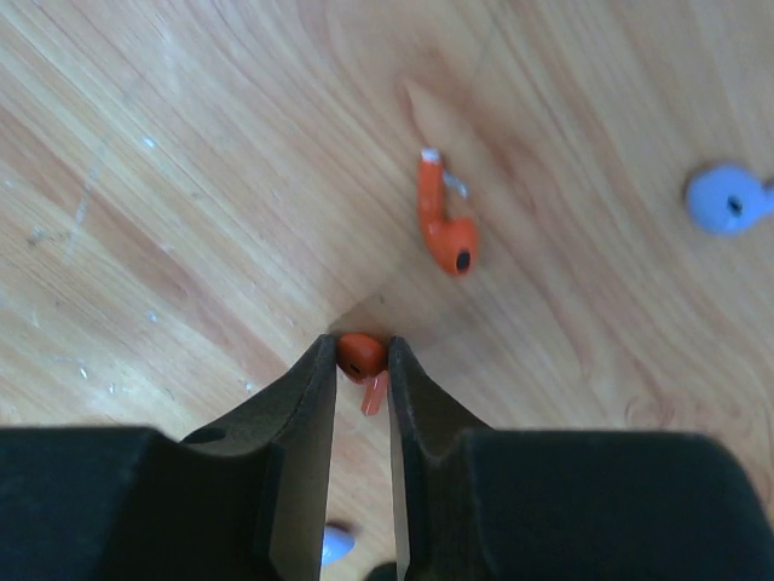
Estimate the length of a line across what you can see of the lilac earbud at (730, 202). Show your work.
Real size ≈ 1.7 cm
Edges: (709, 170), (747, 228)
Size in pixels = √((747 − 709)² + (228 − 170)²) = 69 px
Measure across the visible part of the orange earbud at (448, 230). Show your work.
Real size ≈ 2.9 cm
Edges: (419, 170), (468, 271)
Size in pixels = √((468 − 419)² + (271 − 170)²) = 112 px
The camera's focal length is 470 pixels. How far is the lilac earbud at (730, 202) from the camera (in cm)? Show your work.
Distance from the camera = focal length × real size ÷ size in pixels = 470 × 1.7 ÷ 69 = 11.6 cm
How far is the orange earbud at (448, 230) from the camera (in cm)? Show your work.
Distance from the camera = focal length × real size ÷ size in pixels = 470 × 2.9 ÷ 112 = 12.2 cm
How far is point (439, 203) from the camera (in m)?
0.12
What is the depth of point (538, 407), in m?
0.16
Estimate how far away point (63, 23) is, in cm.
10.9
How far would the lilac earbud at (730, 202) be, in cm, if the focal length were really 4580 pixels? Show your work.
Distance from the camera = focal length × real size ÷ size in pixels = 4580 × 1.7 ÷ 69 = 112.8 cm
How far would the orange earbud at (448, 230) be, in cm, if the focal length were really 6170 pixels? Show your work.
Distance from the camera = focal length × real size ÷ size in pixels = 6170 × 2.9 ÷ 112 = 159.8 cm
